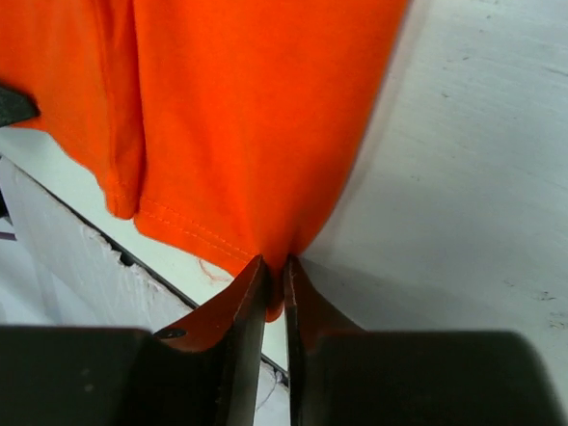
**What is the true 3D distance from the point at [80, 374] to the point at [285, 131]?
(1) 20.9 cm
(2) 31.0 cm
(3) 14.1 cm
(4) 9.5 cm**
4

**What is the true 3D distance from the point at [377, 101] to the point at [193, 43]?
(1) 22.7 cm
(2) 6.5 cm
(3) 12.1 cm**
2

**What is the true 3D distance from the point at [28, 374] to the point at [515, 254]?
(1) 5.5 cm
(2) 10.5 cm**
2

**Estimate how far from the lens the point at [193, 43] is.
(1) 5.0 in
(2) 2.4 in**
1

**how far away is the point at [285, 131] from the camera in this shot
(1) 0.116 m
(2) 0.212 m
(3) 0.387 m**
1

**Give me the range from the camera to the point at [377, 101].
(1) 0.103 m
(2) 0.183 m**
1

